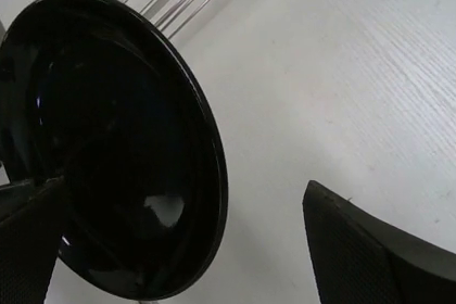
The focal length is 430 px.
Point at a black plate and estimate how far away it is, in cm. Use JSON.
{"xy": [100, 106], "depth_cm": 20.8}
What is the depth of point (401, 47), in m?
0.442
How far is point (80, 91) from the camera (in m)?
0.212
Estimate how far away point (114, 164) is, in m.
0.213
